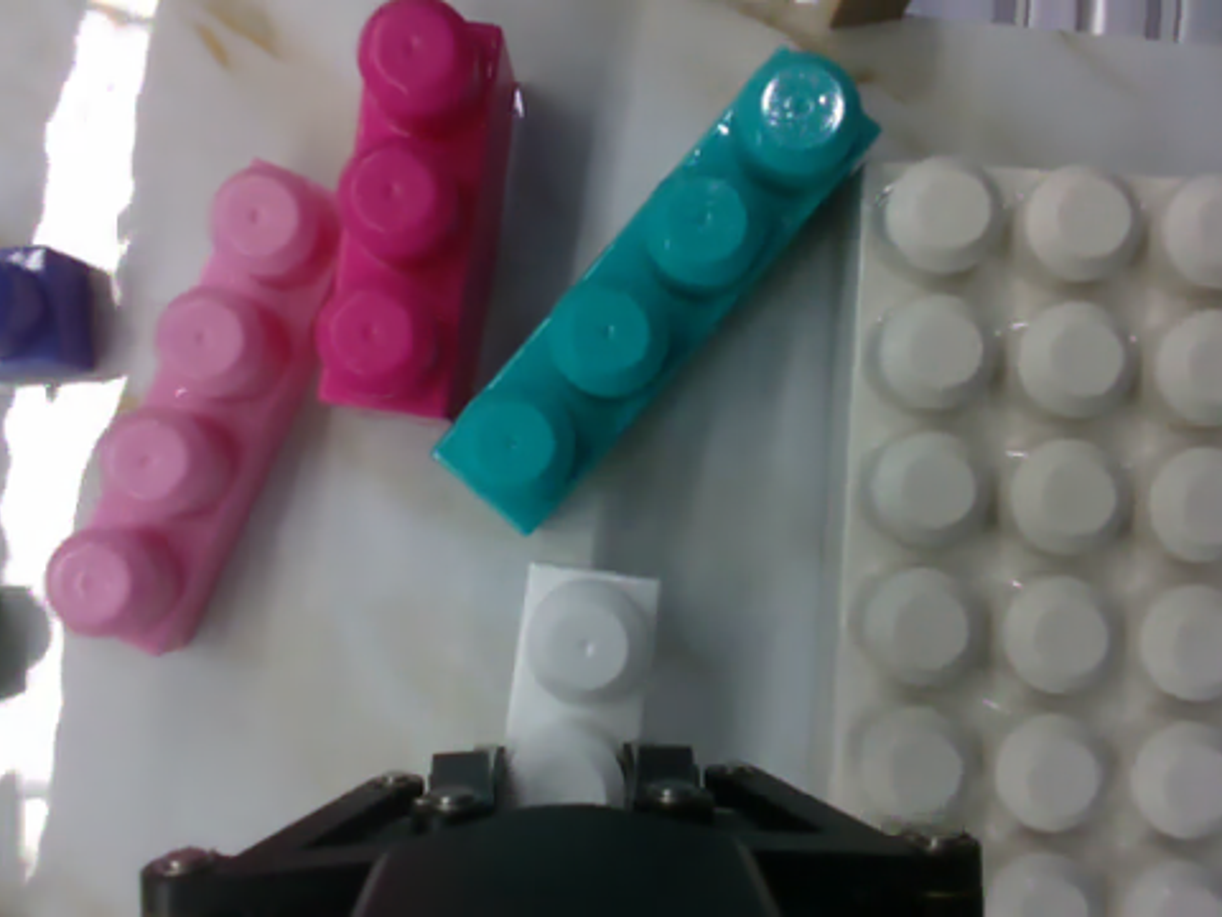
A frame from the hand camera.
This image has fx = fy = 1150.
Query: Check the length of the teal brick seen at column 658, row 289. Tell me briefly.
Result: It's about 12.1 cm long.
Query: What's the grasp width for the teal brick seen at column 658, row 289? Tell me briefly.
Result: I'd put it at 3.1 cm.
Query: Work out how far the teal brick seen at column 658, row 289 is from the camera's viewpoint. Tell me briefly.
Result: 26.2 cm, roughly.
